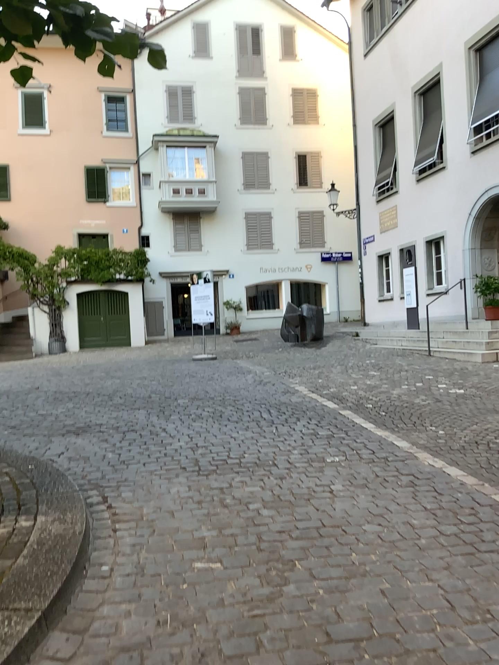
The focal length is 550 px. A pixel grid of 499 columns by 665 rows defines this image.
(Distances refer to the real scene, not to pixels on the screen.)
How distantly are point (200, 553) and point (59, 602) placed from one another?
0.78 meters

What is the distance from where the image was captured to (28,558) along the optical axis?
2652 millimetres

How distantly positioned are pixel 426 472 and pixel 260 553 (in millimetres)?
1941

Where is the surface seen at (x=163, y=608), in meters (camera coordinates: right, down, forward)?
(-0.37, 1.23, 2.40)

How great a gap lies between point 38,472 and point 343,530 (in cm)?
223

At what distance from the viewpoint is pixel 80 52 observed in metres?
3.04

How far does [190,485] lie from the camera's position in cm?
402

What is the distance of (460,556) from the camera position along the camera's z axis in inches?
116

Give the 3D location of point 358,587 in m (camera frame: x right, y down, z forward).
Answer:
(0.52, 1.23, 2.60)

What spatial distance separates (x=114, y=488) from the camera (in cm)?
394

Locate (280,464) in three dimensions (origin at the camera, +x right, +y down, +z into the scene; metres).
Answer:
(0.26, 1.14, 4.52)

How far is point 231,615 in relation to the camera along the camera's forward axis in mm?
2357

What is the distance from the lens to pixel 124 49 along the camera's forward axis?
3.25 m

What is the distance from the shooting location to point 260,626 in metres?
2.29

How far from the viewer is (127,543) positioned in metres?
3.03
